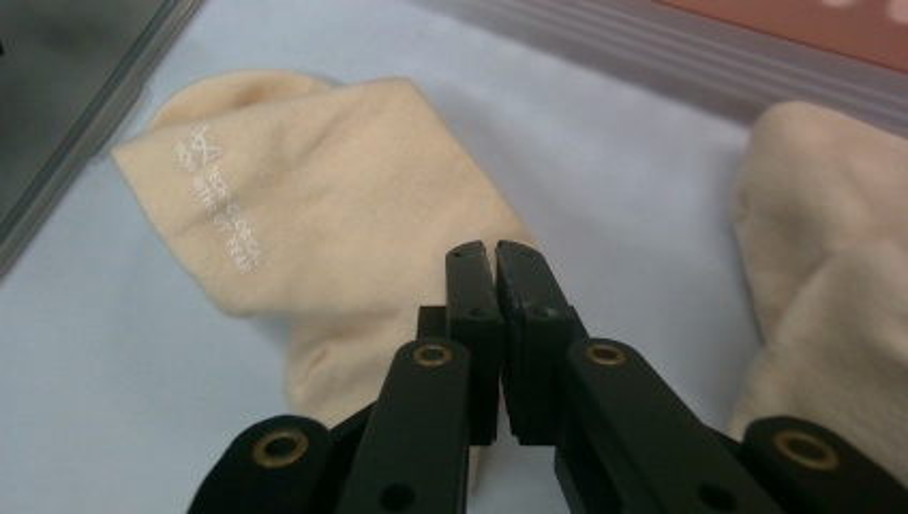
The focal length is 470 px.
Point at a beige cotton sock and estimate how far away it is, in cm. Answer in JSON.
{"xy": [313, 189], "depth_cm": 11.4}
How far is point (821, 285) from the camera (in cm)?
8.8
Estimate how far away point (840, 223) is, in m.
0.09
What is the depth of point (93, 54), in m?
0.23
